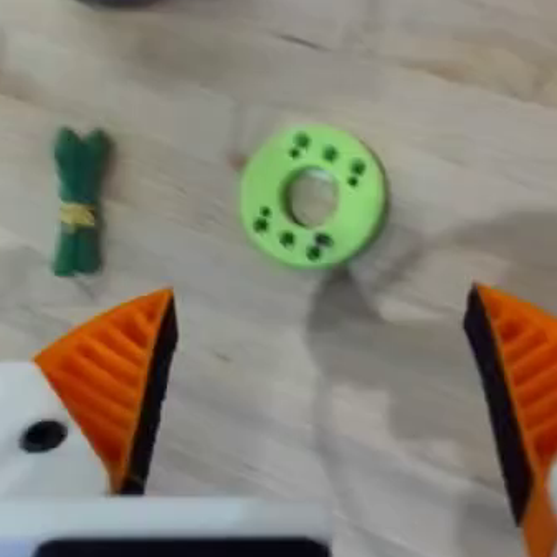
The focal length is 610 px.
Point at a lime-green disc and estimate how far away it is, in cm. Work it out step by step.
Location: (303, 149)
Edges: (242, 197), (385, 197)
Apparent size = 385 − 242 = 143 px
Actual size ≈ 8.8 cm
Distance = focal length × actual size / apparent size = 610 × 8.8 / 143 = 37.5 cm
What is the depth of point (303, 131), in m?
0.36
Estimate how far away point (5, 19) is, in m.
0.43
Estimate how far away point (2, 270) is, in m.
0.43
